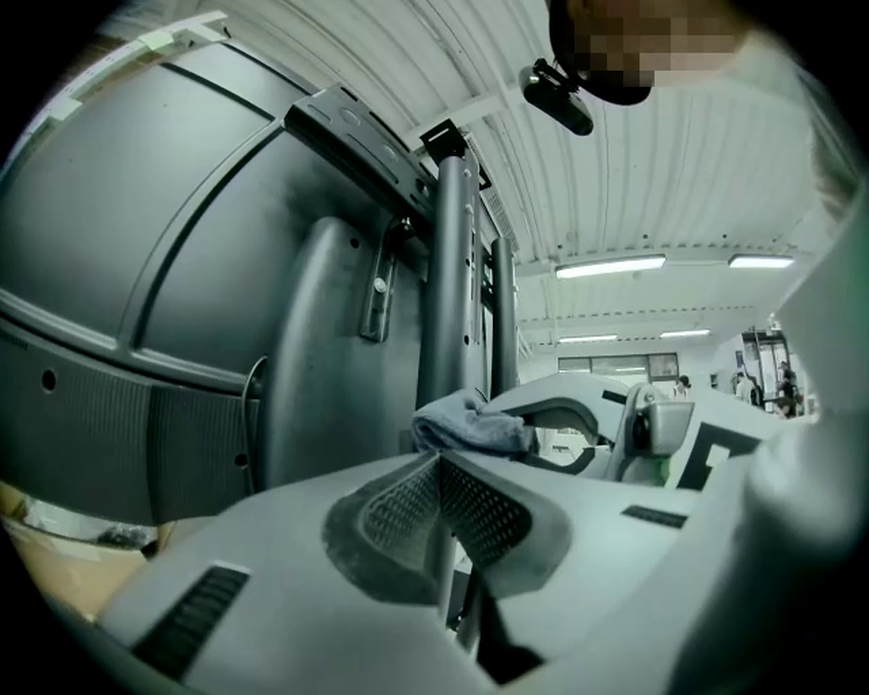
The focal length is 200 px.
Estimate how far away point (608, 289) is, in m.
2.551
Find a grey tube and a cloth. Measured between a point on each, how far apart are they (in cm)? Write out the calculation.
Grey tube: pixel (503, 254), depth ≈ 41.7 cm
Cloth: pixel (454, 421), depth ≈ 12.7 cm
Difference in the image plane ≈ 29.2 cm
Depth difference = 41.7 - 12.7 = 29.0 cm
Total distance = √(difference in the image plane² + depth difference²) = √(29.2² + 29.0²) = 41.2 cm
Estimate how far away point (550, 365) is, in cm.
495.2
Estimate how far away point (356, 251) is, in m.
0.213
